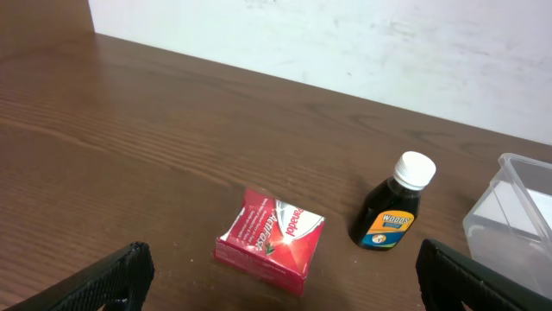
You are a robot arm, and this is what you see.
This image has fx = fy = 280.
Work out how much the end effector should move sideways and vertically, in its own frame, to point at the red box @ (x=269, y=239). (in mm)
7 millimetres left, 102 millimetres down

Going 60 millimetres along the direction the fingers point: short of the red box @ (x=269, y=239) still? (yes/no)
yes

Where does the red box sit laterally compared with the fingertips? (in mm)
7 millimetres left

